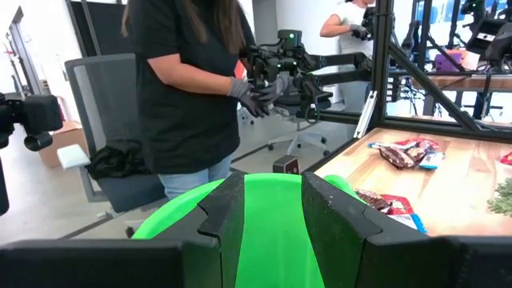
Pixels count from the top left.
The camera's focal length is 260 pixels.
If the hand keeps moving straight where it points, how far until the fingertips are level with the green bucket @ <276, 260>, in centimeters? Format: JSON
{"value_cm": 9.4}

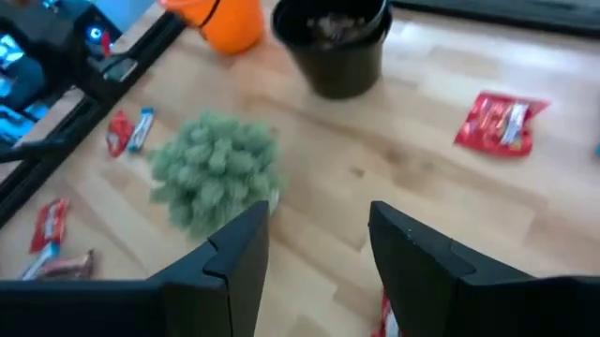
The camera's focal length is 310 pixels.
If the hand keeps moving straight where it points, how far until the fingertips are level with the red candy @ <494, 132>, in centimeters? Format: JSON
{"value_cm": 23.2}

